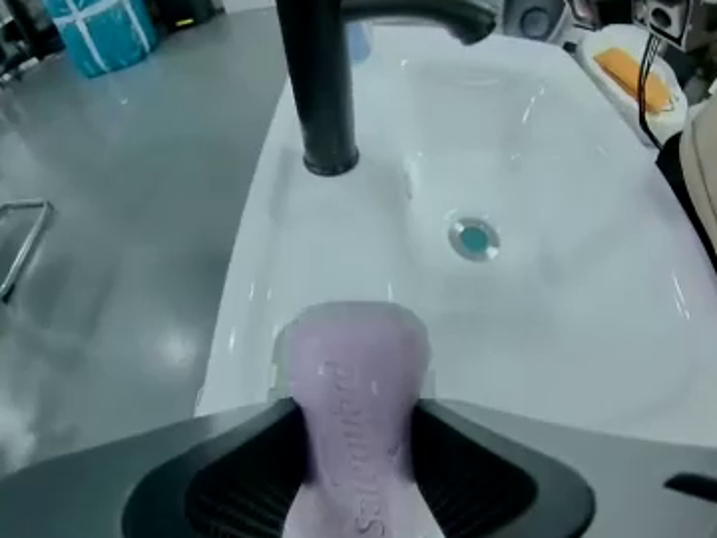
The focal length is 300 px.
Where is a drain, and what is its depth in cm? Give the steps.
Pixel: (475, 236)
Opposite edges: (450, 236), (499, 242)
Size in the image = √((499 − 450)² + (242 − 236)²) = 49 px
Actual size ≈ 5.3 cm
Distance = focal length × actual size ÷ size in the image = 300 × 5.3 ÷ 49 = 32.4 cm
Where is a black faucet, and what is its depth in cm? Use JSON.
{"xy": [317, 14], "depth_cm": 12.9}
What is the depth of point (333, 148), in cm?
20.5
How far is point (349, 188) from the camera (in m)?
0.213
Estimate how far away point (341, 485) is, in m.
0.081
